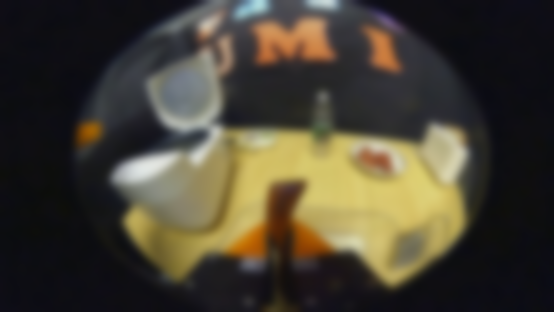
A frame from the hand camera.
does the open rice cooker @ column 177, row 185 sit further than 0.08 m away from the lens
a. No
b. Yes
b
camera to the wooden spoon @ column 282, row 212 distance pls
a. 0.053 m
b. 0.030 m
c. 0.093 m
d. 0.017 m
c
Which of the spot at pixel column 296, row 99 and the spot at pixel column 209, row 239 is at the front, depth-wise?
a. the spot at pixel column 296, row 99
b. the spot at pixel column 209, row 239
b
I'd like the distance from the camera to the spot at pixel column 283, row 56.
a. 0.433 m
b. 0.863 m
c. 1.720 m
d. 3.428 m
a
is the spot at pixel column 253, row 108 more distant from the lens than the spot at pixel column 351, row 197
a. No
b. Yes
b
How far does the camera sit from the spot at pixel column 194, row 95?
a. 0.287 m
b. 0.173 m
a
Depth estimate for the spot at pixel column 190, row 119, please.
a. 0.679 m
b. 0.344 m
b
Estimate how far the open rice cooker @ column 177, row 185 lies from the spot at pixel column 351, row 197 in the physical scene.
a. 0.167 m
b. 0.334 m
b
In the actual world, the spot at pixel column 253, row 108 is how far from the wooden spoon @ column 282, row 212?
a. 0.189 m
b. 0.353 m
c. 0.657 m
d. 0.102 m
c
